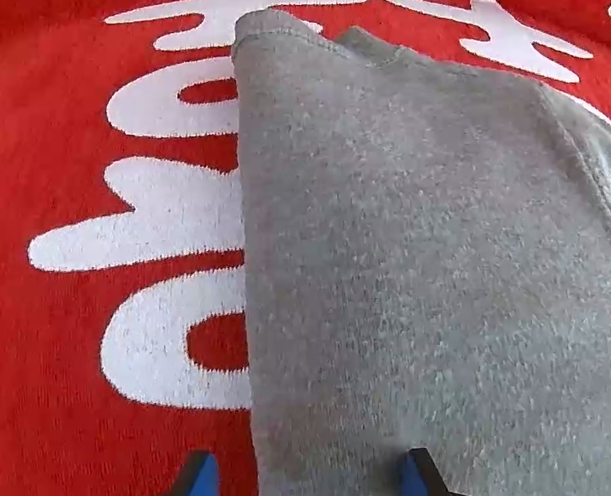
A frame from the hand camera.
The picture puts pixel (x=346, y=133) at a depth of 15.7 cm.
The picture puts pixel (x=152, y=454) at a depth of 14.7 cm.
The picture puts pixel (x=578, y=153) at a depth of 16.7 cm.
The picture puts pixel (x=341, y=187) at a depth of 14.4 cm.
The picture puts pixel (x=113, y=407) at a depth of 15.3 cm.
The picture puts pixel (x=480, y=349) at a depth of 12.5 cm.
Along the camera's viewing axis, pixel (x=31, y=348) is 16.0 cm out.
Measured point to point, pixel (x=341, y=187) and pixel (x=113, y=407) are 12.3 cm apart.
